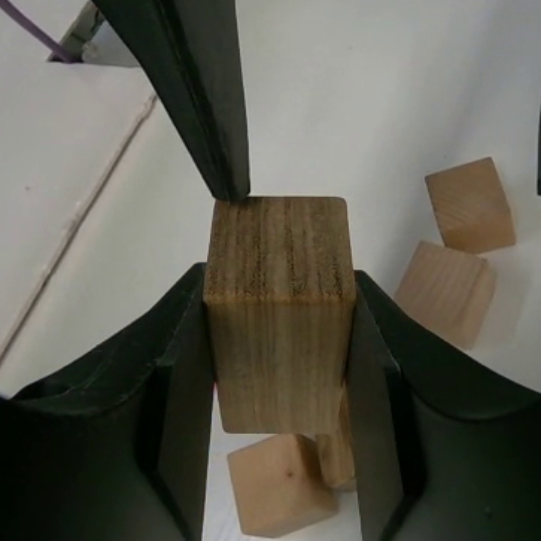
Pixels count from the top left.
Q: Could you tell me the width of the wood block near (279,276)? No need to be exact.
A: 28 mm.
